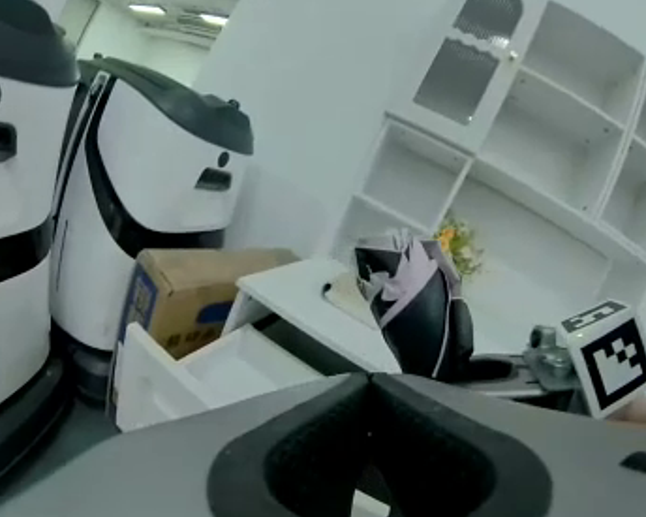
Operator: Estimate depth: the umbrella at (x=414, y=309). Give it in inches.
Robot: The z-distance from the camera to the umbrella at (x=414, y=309) is 8.8 inches.
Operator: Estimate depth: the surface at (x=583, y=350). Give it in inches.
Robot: The z-distance from the camera to the surface at (x=583, y=350) is 6.0 inches.
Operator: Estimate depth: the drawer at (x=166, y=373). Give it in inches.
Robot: The z-distance from the camera to the drawer at (x=166, y=373) is 13.1 inches.
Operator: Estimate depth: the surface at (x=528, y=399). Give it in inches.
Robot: The z-distance from the camera to the surface at (x=528, y=399) is 6.7 inches.
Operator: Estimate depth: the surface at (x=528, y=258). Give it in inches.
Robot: The z-distance from the camera to the surface at (x=528, y=258) is 35.5 inches.
